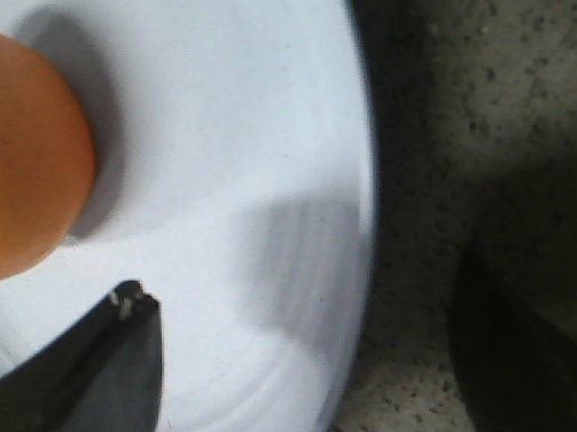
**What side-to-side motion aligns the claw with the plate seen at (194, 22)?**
0.029 metres left

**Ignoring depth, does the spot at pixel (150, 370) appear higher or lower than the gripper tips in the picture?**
Lower

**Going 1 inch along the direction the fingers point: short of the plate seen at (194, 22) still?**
Yes

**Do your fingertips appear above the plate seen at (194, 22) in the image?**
No

